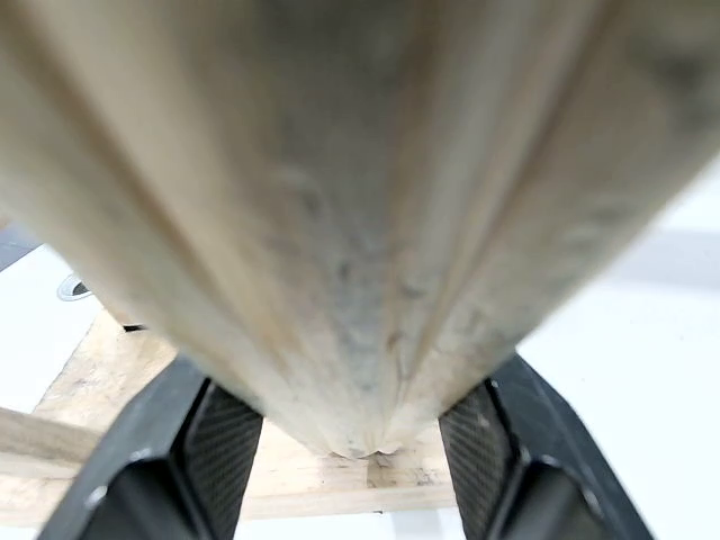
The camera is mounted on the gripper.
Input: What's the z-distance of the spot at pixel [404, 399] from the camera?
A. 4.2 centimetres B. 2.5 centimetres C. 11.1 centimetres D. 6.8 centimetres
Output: D. 6.8 centimetres
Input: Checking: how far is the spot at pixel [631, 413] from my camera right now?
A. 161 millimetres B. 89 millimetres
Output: A. 161 millimetres
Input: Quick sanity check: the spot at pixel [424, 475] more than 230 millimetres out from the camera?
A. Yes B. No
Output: B. No
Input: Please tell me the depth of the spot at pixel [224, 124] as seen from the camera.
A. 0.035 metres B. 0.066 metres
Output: A. 0.035 metres
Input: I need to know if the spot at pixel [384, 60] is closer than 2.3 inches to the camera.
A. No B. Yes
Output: B. Yes
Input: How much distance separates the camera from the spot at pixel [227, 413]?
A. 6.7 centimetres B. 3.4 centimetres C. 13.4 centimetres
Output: A. 6.7 centimetres
